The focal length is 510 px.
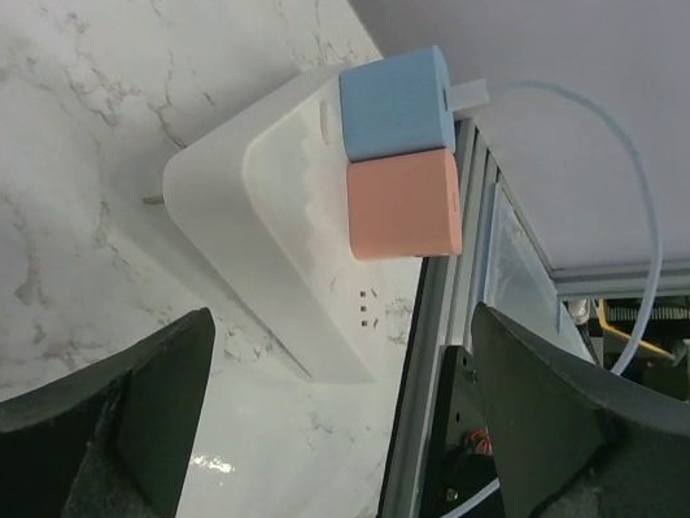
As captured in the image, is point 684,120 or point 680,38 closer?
point 680,38

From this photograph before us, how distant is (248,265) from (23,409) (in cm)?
9.9

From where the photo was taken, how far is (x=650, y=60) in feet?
1.212

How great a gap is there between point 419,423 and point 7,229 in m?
0.254

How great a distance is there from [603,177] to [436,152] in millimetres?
360

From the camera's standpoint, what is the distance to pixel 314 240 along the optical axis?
18.2 centimetres

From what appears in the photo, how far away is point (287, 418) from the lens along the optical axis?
0.738 ft

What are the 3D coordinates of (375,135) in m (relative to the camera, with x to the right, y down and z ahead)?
(0.013, -0.051, 0.209)

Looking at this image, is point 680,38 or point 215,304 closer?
point 215,304

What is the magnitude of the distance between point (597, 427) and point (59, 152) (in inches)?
6.20

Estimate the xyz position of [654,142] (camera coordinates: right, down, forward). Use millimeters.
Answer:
(268, -101, 436)

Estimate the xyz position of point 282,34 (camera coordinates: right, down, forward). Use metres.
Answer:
(-0.031, -0.110, 0.247)

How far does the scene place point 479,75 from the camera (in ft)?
1.363

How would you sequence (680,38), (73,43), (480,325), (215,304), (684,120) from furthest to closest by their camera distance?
(684,120), (680,38), (215,304), (73,43), (480,325)

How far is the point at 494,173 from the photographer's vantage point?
49.6 centimetres

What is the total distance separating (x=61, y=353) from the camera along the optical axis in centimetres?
14.9

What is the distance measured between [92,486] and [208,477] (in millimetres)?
118

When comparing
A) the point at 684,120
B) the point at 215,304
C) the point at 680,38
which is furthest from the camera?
the point at 684,120

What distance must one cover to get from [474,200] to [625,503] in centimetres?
39.0

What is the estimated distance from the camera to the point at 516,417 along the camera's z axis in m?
0.108

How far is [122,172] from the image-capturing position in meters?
0.170

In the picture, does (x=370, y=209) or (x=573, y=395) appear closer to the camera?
(x=573, y=395)

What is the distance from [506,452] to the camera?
0.381 ft
